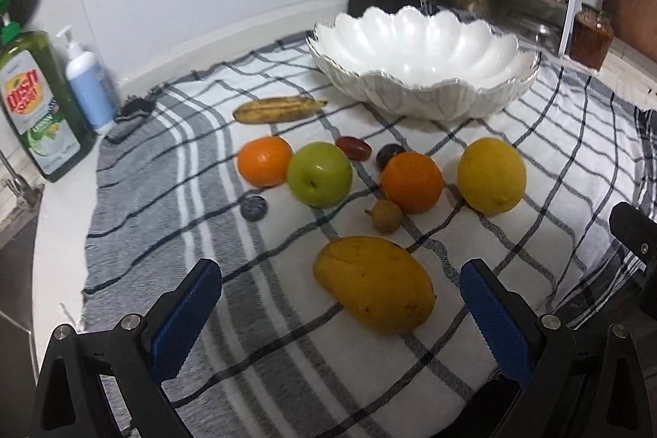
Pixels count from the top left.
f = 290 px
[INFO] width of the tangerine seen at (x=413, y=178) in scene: 45 millimetres
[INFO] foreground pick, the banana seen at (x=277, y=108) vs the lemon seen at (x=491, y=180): the lemon
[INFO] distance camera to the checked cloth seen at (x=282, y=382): 134 millimetres
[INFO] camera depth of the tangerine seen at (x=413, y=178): 196 millimetres
